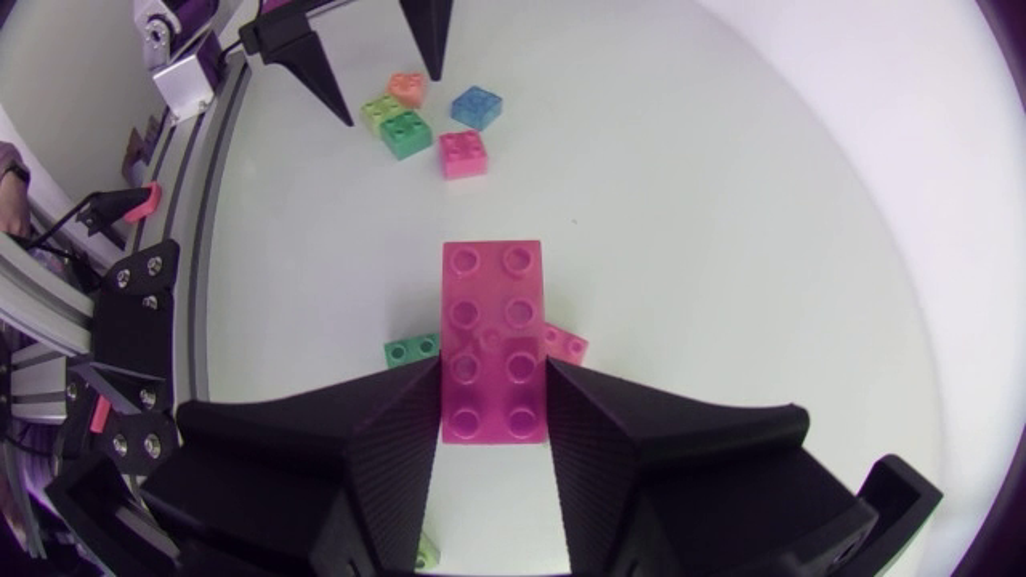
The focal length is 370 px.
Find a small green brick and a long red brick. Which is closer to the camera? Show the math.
Small green brick: pixel (412, 348), depth ≈ 19.1 cm
Long red brick: pixel (494, 338), depth ≈ 10.5 cm
Depths: 10.5 < 19.1
Closer to the camera: long red brick
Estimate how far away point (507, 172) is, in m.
0.28
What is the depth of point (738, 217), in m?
0.28
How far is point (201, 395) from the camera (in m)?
0.17
